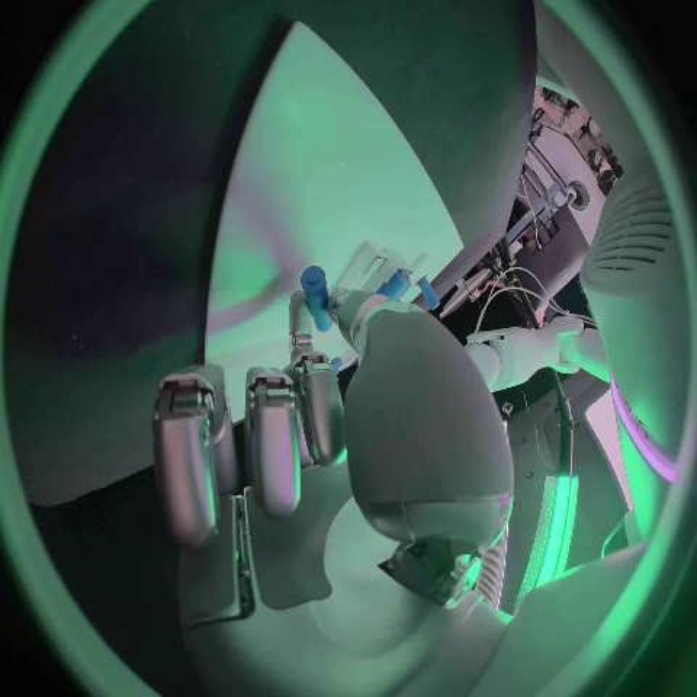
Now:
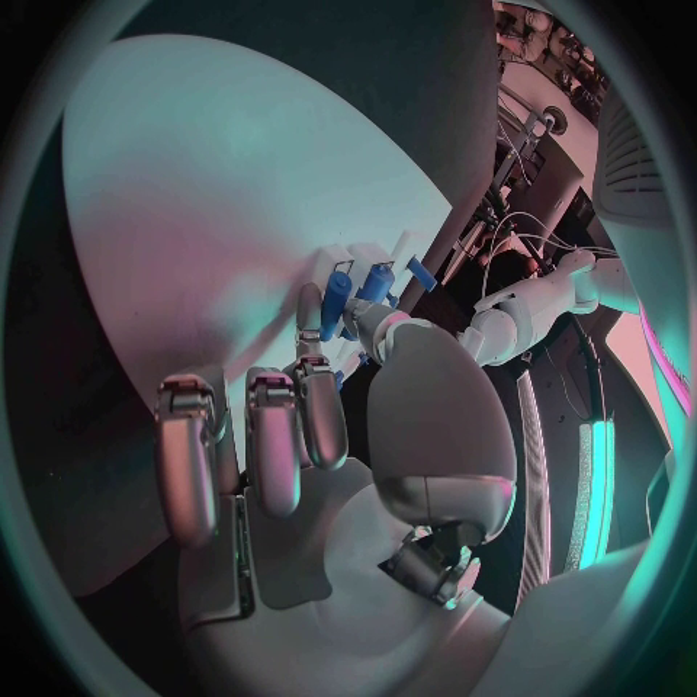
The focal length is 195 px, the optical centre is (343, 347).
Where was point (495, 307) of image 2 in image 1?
[485, 342]
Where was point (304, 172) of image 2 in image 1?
[376, 186]
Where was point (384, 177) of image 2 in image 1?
[420, 207]
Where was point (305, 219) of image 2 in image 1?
[366, 217]
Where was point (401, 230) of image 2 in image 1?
[421, 250]
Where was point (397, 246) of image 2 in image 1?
[415, 261]
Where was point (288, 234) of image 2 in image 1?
[353, 222]
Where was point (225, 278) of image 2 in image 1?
[307, 233]
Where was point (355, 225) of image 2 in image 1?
[392, 234]
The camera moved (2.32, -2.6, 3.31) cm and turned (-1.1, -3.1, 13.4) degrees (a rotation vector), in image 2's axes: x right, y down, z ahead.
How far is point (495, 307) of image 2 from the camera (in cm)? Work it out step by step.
Same point in image 1: (485, 342)
Lens distortion: too large to triangulate
Estimated depth ≈ 31.4 cm
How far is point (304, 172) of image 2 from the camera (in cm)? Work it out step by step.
Same point in image 1: (376, 186)
Lens distortion: too large to triangulate
Estimated depth ≈ 6.9 cm
